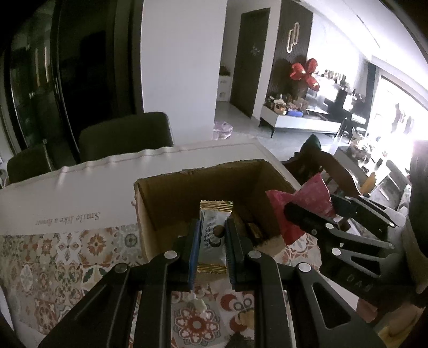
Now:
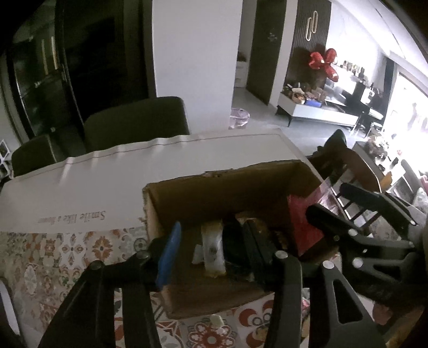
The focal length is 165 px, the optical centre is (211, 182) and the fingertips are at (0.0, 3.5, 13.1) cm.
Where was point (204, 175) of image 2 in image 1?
[181, 172]
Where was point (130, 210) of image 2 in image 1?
[121, 211]
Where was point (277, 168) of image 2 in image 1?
[243, 166]
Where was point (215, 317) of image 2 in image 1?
[198, 301]
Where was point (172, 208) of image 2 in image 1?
[161, 205]
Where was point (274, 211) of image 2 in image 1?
[248, 207]
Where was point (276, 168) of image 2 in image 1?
[241, 166]
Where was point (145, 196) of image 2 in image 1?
[136, 188]
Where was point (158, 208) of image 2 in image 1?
[147, 202]
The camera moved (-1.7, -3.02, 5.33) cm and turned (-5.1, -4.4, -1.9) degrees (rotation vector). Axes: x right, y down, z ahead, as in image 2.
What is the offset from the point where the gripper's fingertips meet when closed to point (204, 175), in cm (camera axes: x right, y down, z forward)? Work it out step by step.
In image 1: (181, 172)
Lens distortion: small
Without the rotation = (181, 172) rotated by (5.1, 4.4, 1.9) degrees = (194, 157)
Shift in y = 157 - 175 = -18 px
Pixels from centre = 157 - 182 = -25 px
Depth = (focal length * move down - pixels from centre * move ahead) / shift = (165 * (-3.02) - (-25) * 5.33) / (-18) = (-498.3 - (-133.25)) / (-18) = -365.05 / (-18) = 20.3 cm
Right of the camera = (x - centre x) * depth / focal length = (204 - 211) * 20.3 / 165 = -0.9 cm
Down from the camera = (y - centre y) * depth / focal length = (175 - 182) * 20.3 / 165 = -0.9 cm
From the fingertips = (right, down, depth) - fingertips = (-0.9, -0.9, 20.3) - (0.0, 3.5, 13.1) = (-0.9, -4.4, 7.2) cm
Between the fingers? no
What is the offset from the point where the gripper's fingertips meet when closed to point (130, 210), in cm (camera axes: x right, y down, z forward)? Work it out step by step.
In image 1: (121, 211)
Lens distortion: noticeable, but triangulation still works here
Without the rotation = (121, 211) rotated by (5.1, 4.4, 1.9) degrees = (137, 193)
Shift in y = 193 - 210 = -17 px
Pixels from centre = 193 - 182 = 11 px
Depth = (focal length * move down - pixels from centre * move ahead) / shift = (165 * (-3.02) - 11 * 5.33) / (-17) = (-498.3 - 58.63) / (-17) = -556.93 / (-17) = 32.8 cm
Right of the camera: about -18.1 cm
Down from the camera: about 6.4 cm
From the fingertips = (right, down, depth) - fingertips = (-18.1, 6.4, 32.8) - (0.0, 3.5, 13.1) = (-18.1, 2.9, 19.7) cm
Between the fingers? no
